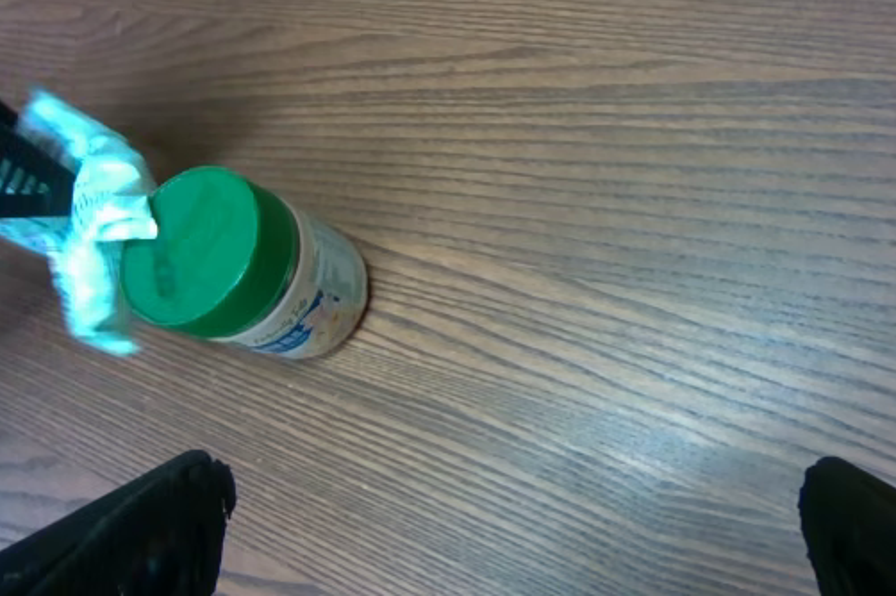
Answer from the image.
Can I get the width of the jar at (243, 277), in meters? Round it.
That'd be about 0.06 m.
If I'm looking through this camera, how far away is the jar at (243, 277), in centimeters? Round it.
Around 21 cm.
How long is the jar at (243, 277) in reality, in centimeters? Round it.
9 cm or so.
